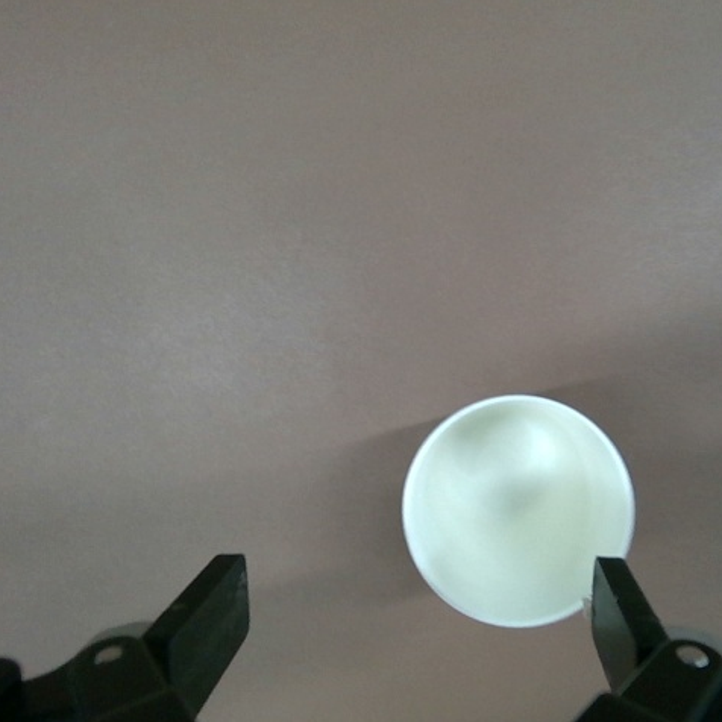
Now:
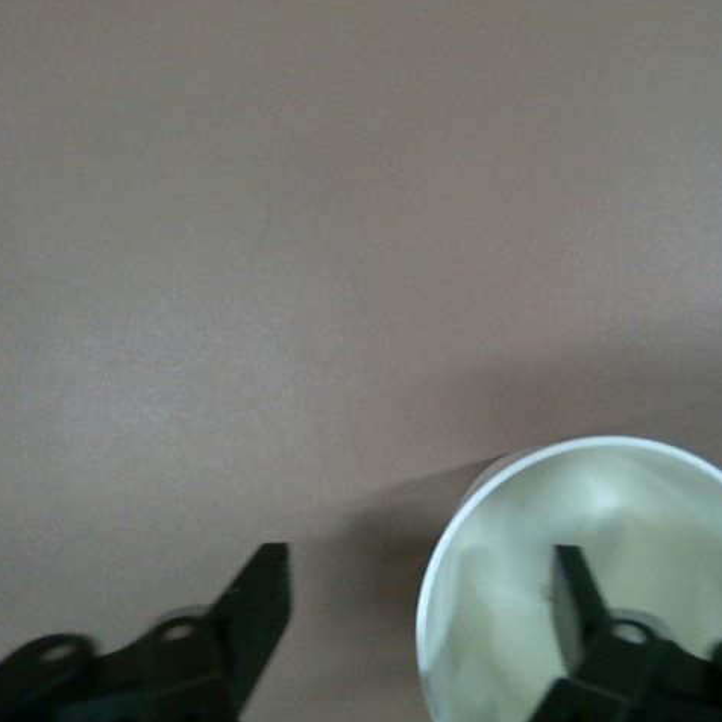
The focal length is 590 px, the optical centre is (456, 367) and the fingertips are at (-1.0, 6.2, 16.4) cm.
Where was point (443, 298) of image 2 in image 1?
[429, 296]
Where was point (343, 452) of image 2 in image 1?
[357, 406]
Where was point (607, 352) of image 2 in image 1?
[546, 337]
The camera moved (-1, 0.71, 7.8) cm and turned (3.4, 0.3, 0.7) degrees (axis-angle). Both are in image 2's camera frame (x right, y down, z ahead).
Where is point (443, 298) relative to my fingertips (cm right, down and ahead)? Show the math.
Match in image 1: (429, 296)
Lens distortion: small
Without the rotation = (429, 296) rotated by (-3.4, -0.3, -0.7) degrees = (425, 332)
Shift in y = 332 − 298 = 34 px
Pixels from centre = 332 − 367 = -35 px
Depth = (focal length × move down − pixels from centre × move ahead) ÷ shift = (590 × 0.71 − (-35) × 7.8) ÷ 34 = (418.9 − (-273)) ÷ 34 = 691.9 ÷ 34 = 20.3 cm
Right of the camera = (x − centre x) × depth ÷ focal length = (443 − 456) × 20.3 ÷ 590 = -0.4 cm
Down from the camera = (y − centre y) × depth ÷ focal length = (298 − 367) × 20.3 ÷ 590 = -2.4 cm
Offset = (right, down, depth) − fingertips = (-0.4, -2.4, 20.3) − (-1.0, 6.2, 16.4) = (0.6, -8.6, 3.9) cm
Between the fingers? no
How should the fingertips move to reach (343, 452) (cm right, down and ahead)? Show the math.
Match in image 1: (357, 406)
Lens distortion: small
Without the rotation = (357, 406) rotated by (-3.4, -0.3, -0.7) degrees = (354, 443)
Shift in x = 354 − 343 = 11 px
Pixels from centre = 354 − 456 = -102 px
Depth = (focal length × move right − pixels from centre × move ahead) ÷ shift = (590 × (-1) − (-102) × 7.8) ÷ 11 = (-590 − (-795.6)) ÷ 11 = 205.6 ÷ 11 = 18.7 cm
Right of the camera = (x − centre x) × depth ÷ focal length = (343 − 456) × 18.7 ÷ 590 = -3.6 cm
Down from the camera = (y − centre y) × depth ÷ focal length = (452 − 367) × 18.7 ÷ 590 = 2.7 cm
Offset = (right, down, depth) − fingertips = (-3.6, 2.7, 18.7) − (-1.0, 6.2, 16.4) = (-2.6, -3.5, 2.3) cm
Between the fingers? no
